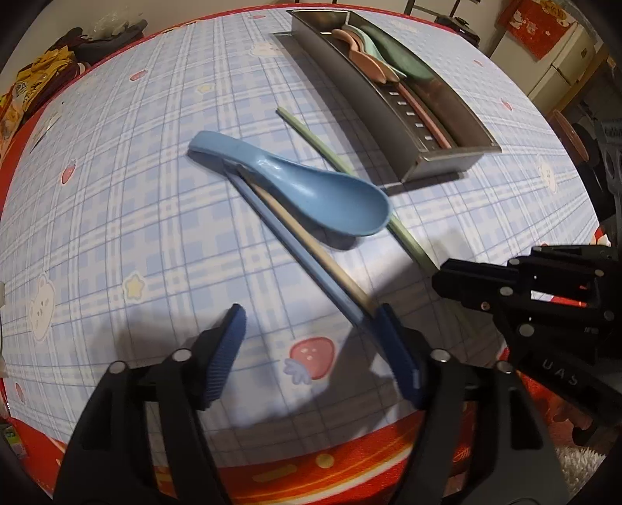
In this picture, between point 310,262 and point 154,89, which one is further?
point 154,89

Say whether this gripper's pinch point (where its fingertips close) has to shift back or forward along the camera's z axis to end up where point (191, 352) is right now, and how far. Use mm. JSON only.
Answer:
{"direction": "back", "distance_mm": 57}

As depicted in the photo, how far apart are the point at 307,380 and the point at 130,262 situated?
13.3 centimetres

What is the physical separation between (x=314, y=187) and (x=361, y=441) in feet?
0.515

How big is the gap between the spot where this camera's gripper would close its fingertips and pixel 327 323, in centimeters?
1.1

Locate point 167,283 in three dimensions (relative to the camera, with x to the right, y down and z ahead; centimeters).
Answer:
(-8.6, 2.0, 12.5)

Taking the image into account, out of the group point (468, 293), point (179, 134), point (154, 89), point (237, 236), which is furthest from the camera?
point (154, 89)

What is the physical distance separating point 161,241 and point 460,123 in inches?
9.96

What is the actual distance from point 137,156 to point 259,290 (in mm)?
155

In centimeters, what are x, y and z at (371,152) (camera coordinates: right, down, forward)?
(4.5, -7.3, 16.6)

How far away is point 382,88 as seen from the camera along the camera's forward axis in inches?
7.68

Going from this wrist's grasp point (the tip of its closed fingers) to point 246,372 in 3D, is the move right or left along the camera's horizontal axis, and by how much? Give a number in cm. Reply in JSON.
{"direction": "left", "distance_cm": 3.5}

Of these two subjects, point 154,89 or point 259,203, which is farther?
point 154,89

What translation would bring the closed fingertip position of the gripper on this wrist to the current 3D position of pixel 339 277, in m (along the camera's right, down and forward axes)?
(0.016, -0.019, 0.004)

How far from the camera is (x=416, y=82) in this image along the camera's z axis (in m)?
0.185

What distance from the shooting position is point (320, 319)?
127mm

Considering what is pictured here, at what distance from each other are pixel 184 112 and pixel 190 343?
0.188 meters

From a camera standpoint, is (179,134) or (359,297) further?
(179,134)

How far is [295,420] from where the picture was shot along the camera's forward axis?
0.356 ft

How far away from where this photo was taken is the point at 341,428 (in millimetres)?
109

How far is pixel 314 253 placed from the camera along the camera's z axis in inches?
5.42

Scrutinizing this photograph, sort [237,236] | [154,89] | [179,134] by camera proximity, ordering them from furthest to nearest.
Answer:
1. [154,89]
2. [179,134]
3. [237,236]

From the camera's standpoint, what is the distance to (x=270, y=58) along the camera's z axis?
201 mm

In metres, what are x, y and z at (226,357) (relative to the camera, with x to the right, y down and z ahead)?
(-0.033, 0.042, 0.083)

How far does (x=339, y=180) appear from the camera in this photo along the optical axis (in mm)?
140

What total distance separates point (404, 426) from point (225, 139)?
0.709ft

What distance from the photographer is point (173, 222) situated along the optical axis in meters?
0.136
